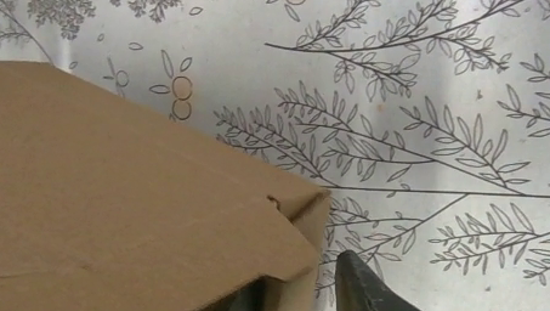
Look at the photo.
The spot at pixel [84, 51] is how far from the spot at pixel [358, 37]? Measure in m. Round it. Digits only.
0.12
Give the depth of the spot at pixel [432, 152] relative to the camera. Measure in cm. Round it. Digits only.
16
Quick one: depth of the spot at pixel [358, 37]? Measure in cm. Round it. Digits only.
16
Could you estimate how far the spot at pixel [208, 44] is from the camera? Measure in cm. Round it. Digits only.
19
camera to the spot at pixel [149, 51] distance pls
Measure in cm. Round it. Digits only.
21
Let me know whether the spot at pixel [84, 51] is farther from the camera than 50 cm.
Nope
